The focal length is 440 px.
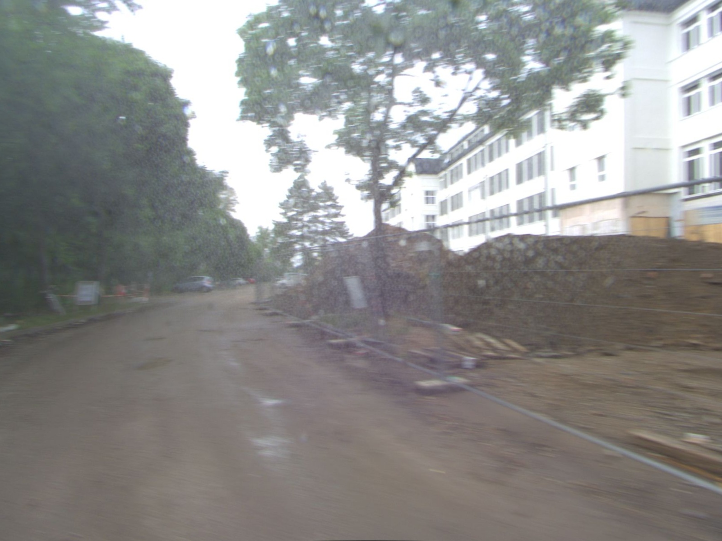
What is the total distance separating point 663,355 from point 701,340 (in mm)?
1087

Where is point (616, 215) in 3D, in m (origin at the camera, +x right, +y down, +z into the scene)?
(16.62, -3.44, 28.63)

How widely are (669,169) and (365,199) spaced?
24164mm

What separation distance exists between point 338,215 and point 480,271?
58.9 meters

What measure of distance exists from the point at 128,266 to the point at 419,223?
4767cm

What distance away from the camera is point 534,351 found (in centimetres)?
867

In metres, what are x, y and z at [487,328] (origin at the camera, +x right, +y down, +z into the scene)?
(2.82, 1.24, 9.83)

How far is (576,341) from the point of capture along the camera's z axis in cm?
854

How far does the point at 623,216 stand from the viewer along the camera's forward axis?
91.7 ft

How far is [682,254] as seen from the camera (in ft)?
32.9

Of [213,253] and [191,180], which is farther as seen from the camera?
[213,253]

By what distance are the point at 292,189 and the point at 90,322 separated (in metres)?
60.3

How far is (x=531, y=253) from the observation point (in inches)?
459

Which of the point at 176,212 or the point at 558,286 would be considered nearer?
the point at 558,286

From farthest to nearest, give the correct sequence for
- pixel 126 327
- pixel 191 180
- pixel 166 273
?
pixel 166 273 → pixel 191 180 → pixel 126 327

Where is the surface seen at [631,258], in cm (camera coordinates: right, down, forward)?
(615, -27, 999)

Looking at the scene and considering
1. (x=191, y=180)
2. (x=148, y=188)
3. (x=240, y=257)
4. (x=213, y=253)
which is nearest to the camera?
(x=148, y=188)

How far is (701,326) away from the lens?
8.07m

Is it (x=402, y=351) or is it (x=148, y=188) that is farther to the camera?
(x=148, y=188)

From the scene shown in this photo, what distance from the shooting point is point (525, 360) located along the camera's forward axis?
7.21 metres

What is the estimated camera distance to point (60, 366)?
7.21 metres

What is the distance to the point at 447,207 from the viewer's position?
2680 inches

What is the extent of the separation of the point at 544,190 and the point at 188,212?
3334 cm
